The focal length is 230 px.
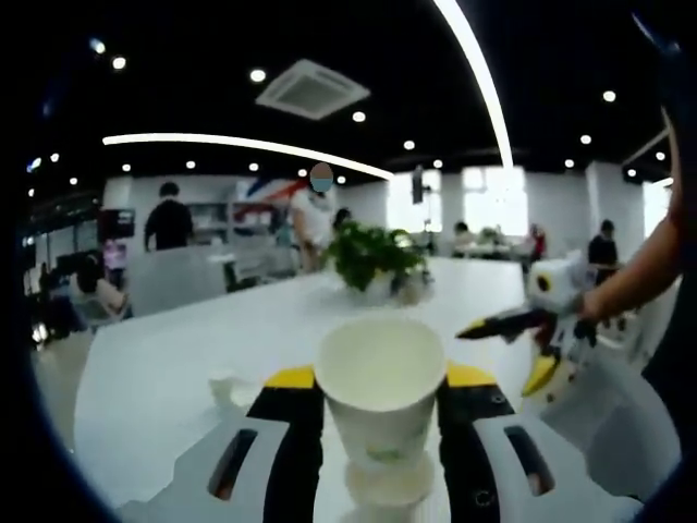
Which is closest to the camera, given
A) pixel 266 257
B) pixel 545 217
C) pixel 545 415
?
pixel 545 415

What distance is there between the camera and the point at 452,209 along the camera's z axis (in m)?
5.529

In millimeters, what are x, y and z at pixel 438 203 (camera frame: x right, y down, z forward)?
(1760, -1693, 5747)

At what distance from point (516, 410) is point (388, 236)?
2.208ft

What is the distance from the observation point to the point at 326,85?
67.87 inches

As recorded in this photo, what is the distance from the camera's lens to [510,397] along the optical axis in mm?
306

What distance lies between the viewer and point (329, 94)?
1900 millimetres

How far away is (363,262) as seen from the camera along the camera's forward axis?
2.621ft

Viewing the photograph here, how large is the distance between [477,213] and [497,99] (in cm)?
358.2

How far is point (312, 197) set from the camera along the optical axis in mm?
1648

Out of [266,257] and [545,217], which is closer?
[266,257]

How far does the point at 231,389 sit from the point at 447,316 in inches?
24.98

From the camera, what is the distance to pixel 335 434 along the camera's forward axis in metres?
0.271

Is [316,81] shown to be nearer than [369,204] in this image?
Yes

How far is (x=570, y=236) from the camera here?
3796 millimetres

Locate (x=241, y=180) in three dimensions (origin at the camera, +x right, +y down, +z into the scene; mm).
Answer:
(-3173, -2139, 4740)

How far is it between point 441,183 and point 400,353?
6205mm

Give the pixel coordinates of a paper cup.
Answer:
[380,386]
